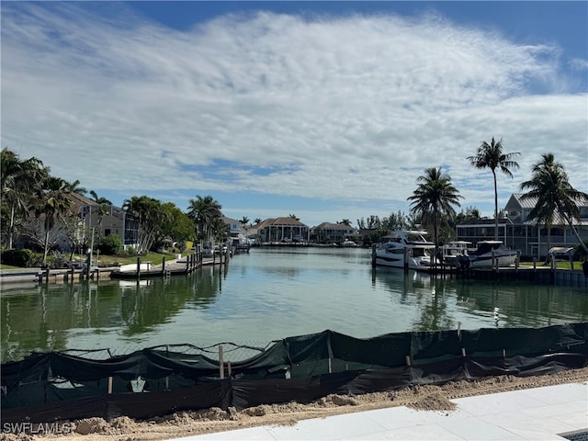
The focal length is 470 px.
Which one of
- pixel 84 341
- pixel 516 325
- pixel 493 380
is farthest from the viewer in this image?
pixel 516 325

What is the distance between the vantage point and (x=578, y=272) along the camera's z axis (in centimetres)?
4709

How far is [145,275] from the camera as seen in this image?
47156 mm

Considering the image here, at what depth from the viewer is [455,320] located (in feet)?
94.4

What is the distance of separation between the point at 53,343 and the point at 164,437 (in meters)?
15.3

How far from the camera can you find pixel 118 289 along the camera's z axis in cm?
3922

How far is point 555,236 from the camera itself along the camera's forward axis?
71.9 meters

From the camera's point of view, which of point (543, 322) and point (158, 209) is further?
point (158, 209)

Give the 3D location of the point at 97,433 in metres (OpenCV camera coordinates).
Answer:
(-3.64, 3.94, 8.74)

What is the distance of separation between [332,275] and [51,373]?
165 ft

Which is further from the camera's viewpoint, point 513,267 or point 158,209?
point 158,209

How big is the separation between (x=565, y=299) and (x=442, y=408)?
3401 centimetres

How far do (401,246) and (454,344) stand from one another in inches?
2255

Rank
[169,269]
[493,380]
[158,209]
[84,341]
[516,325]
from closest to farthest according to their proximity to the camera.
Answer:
[493,380]
[84,341]
[516,325]
[169,269]
[158,209]

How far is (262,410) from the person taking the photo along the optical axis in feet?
32.1

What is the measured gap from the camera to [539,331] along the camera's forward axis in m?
13.4

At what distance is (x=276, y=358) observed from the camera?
11047 mm

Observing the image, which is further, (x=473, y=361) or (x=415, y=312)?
(x=415, y=312)

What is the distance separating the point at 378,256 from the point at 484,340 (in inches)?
2399

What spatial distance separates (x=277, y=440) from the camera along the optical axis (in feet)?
27.0

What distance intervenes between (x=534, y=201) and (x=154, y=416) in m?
80.1

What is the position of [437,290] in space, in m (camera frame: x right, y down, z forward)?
(13.45, 6.58, 44.09)

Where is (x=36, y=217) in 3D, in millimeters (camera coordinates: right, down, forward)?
(-29833, -372, 54562)
